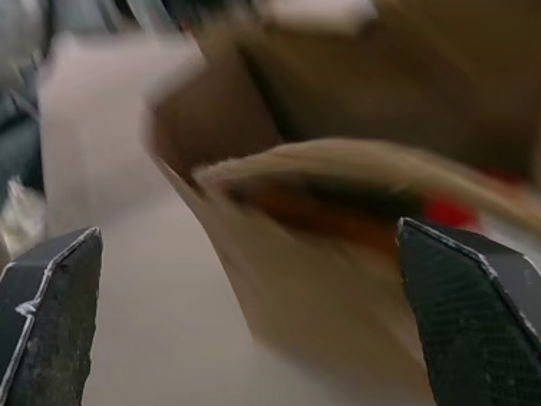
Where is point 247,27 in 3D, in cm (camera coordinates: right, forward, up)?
(-1.0, 24.2, 7.5)

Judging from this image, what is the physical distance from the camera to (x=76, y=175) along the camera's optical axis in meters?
0.443

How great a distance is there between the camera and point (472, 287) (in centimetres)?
7.9

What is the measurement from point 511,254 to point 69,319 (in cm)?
6.2

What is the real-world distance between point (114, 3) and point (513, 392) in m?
0.293

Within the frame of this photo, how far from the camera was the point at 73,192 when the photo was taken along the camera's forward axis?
0.429 meters

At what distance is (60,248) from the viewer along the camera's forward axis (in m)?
0.081

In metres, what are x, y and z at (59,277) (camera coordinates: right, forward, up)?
(-0.029, 0.075, -0.010)

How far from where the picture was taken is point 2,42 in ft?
1.013

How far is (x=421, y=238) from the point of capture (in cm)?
9.7

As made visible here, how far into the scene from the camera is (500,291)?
0.074 metres

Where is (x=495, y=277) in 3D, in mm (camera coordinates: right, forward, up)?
(28, 76, -9)

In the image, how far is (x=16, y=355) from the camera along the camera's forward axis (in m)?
0.060

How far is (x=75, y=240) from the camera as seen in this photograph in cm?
8.6
